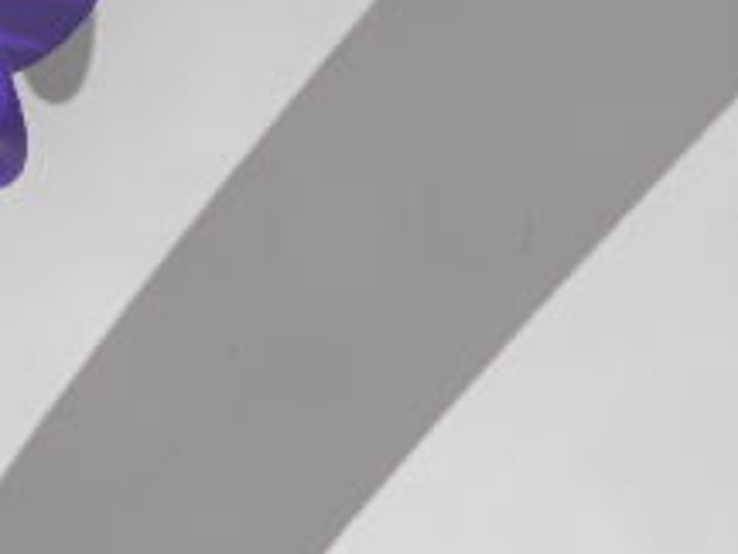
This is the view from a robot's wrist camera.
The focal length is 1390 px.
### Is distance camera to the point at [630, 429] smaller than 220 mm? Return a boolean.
false

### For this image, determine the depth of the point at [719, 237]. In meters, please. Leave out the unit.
0.333

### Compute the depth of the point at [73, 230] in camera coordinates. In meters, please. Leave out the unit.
0.343

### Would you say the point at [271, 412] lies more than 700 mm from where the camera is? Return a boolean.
false

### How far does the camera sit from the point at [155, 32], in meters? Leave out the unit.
0.344

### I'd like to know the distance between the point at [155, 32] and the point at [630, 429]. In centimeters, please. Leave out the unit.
14.9

